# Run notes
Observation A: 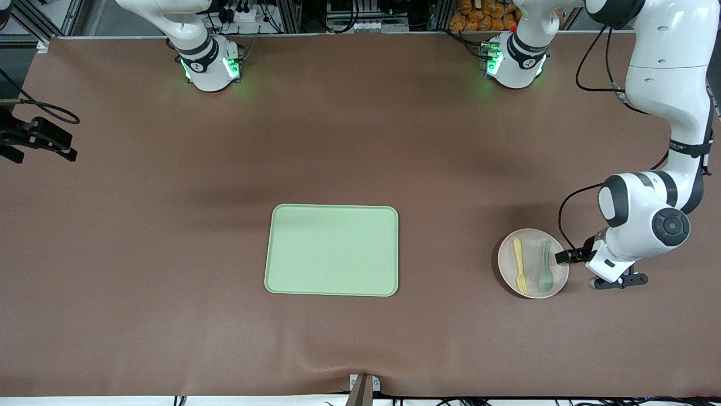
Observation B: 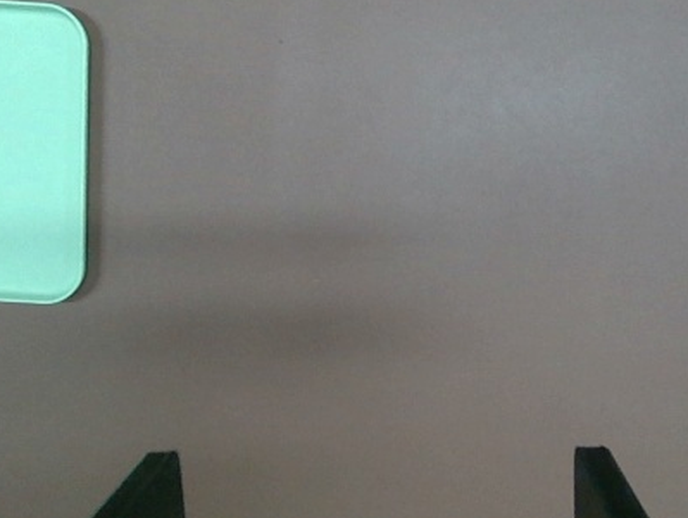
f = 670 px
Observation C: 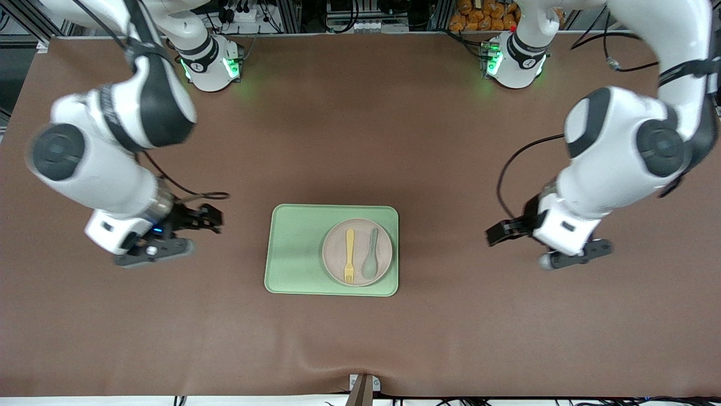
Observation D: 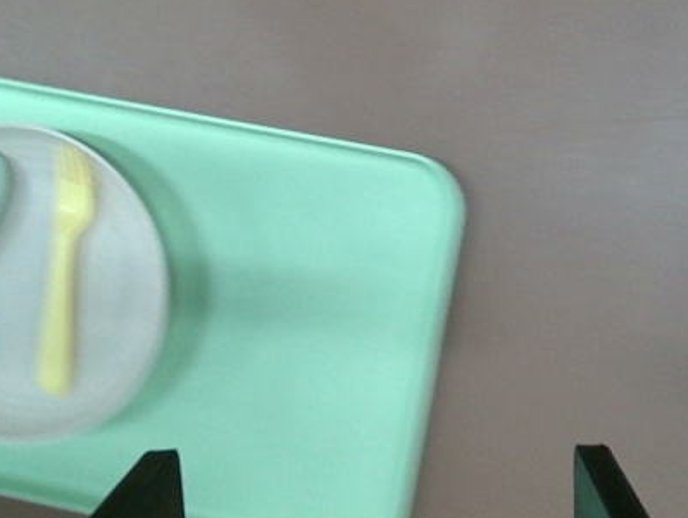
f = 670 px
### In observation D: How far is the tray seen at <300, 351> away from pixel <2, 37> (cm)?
Roughly 27.5 cm in a straight line.

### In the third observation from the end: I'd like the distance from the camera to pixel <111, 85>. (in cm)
Somewhere near 60.9 cm.

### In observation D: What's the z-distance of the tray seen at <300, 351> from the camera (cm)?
Maybe 43.0 cm.

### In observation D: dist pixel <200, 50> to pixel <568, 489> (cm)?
The distance is about 35.5 cm.

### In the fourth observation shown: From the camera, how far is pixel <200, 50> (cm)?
About 41.8 cm.

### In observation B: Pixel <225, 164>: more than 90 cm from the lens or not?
no

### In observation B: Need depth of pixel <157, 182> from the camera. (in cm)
Around 62.0 cm.

